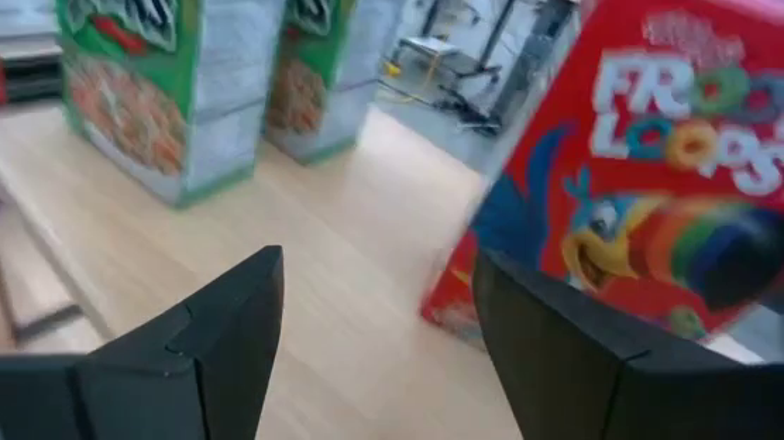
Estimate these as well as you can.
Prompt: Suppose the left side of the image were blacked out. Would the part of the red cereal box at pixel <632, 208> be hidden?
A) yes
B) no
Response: B

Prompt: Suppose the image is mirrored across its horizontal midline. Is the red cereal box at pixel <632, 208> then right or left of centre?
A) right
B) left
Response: A

